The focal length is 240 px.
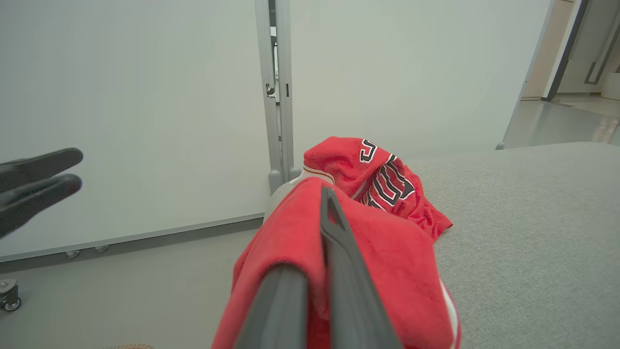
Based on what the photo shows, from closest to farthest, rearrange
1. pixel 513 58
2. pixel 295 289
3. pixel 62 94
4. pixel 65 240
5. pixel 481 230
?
pixel 295 289 < pixel 481 230 < pixel 62 94 < pixel 65 240 < pixel 513 58

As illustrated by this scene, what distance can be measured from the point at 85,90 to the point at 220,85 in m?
0.310

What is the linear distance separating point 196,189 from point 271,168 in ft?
0.770

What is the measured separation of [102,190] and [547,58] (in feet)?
14.112

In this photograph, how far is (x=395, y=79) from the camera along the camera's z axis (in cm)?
74.9

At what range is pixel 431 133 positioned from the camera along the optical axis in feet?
2.894

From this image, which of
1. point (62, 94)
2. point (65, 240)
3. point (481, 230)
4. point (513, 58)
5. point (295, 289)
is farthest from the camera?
point (513, 58)

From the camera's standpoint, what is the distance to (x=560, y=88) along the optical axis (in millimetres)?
3095

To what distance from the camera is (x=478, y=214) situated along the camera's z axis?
33.9 cm

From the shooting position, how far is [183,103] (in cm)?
61.0

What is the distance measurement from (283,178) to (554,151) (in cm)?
73.9

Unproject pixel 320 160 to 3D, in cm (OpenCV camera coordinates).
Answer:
(1.5, -1.9, 33.1)

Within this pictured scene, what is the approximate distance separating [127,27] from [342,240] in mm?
698

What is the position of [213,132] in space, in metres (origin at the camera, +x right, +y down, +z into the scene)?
(-0.272, -0.118, 0.663)

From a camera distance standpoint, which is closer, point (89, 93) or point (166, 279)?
point (89, 93)

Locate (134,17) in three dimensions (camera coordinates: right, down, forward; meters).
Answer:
(-0.390, -0.348, 0.505)

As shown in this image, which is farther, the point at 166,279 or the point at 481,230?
the point at 166,279

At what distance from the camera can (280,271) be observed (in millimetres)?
62

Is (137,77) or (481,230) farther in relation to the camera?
(137,77)

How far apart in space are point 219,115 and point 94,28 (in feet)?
1.038

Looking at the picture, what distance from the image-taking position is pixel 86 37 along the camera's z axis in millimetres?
493

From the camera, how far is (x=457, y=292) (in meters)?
0.238

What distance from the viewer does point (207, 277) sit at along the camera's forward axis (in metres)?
0.678
